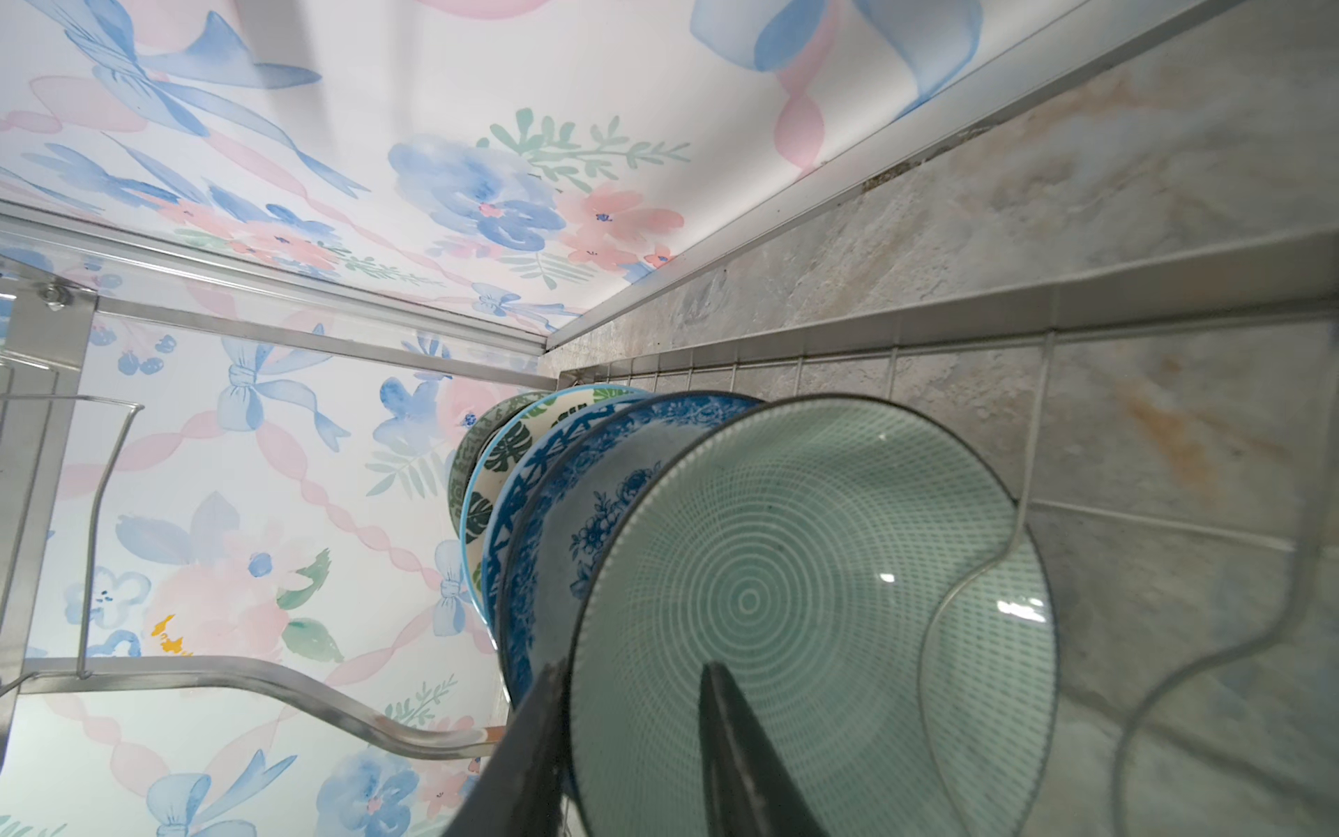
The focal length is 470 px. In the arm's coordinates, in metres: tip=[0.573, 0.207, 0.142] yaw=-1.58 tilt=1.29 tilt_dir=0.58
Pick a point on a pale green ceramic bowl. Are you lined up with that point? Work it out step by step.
Pale green ceramic bowl: at (792, 588)
Going straight down, the gripper lands at: (777, 681)
Error right in the picture ≈ 0.006 m
Error up in the picture ≈ 0.019 m
Picture right, in the arm's axes = (cos(yaw), sin(yaw)) = (cos(-1.58), sin(-1.58)) = (-0.009, -1.000)
Picture up, in the arm's axes = (-sin(yaw), cos(yaw)) = (1.000, -0.009)
Move = error right * picture right + error up * picture up = 0.006 * (-0.009, -1.000) + 0.019 * (1.000, -0.009) = (0.019, -0.006) m
Target = tip + move = (0.573, 0.207) + (0.019, -0.006) = (0.592, 0.201) m
Distance to move = sqrt(0.019^2 + (-0.006)^2) = 0.01992 m
Lined up (within 0.02 m)? 0.01992 < 0.02, so yes
